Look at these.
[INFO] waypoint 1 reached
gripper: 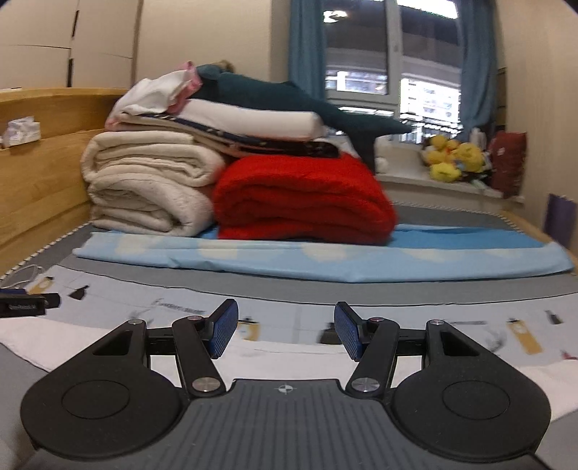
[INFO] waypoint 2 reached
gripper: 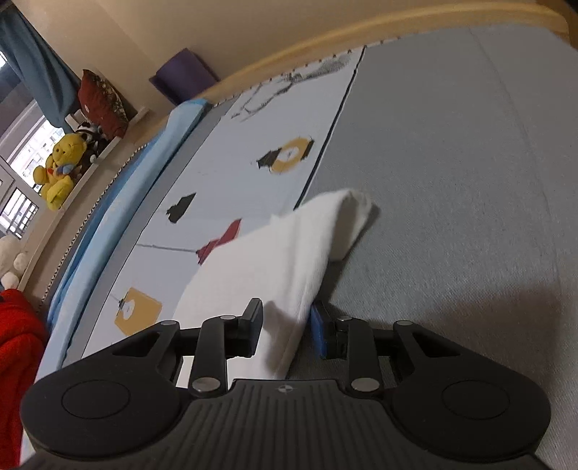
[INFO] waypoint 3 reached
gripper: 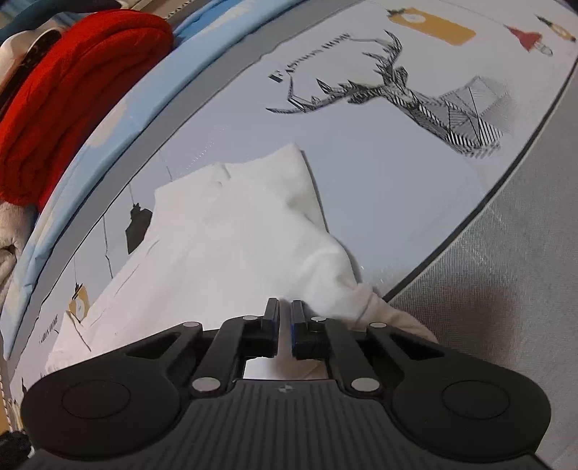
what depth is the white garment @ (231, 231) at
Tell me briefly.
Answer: 207mm from the camera.
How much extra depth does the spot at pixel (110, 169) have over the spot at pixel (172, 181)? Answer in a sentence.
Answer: Depth difference is 109mm.
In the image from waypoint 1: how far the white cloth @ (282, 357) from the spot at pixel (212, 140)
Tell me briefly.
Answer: Just about 719mm.
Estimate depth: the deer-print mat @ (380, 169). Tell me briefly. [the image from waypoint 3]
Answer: Estimated at 192mm.
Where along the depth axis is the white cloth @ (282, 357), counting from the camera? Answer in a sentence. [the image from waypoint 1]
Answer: I'd say 422mm.
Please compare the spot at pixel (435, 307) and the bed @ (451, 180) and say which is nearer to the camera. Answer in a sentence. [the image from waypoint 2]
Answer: The spot at pixel (435, 307) sits closer.
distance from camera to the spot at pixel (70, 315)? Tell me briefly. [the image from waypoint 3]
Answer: 305mm or so.
